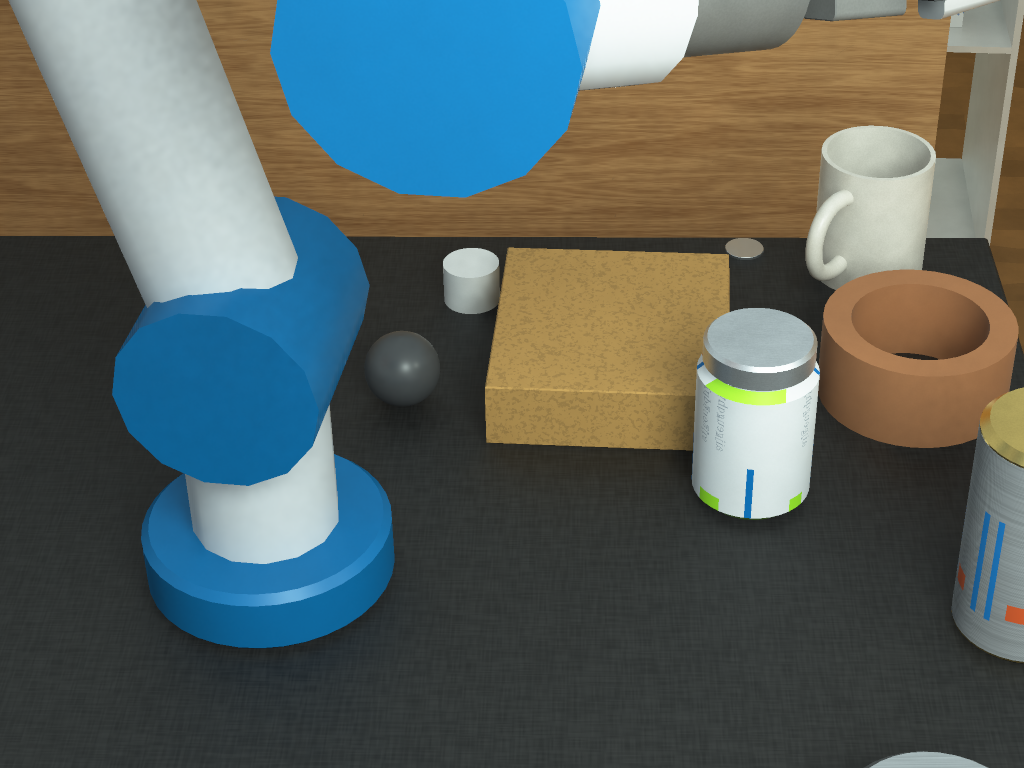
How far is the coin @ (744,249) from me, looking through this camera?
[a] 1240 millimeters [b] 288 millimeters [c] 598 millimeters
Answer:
[a] 1240 millimeters
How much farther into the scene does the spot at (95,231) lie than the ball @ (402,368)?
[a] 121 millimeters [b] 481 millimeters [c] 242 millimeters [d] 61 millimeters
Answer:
[b] 481 millimeters
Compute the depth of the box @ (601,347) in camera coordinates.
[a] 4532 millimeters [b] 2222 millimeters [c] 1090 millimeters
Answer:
[c] 1090 millimeters
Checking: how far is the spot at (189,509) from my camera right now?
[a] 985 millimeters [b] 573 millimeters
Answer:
[a] 985 millimeters
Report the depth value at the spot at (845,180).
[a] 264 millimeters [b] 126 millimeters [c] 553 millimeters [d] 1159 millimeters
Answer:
[d] 1159 millimeters
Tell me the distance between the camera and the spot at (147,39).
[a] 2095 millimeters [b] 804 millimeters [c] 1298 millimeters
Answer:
[b] 804 millimeters
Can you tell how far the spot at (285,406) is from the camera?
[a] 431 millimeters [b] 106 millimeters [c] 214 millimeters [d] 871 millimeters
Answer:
[d] 871 millimeters
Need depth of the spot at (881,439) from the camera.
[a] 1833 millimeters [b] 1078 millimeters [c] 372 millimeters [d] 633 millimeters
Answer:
[b] 1078 millimeters
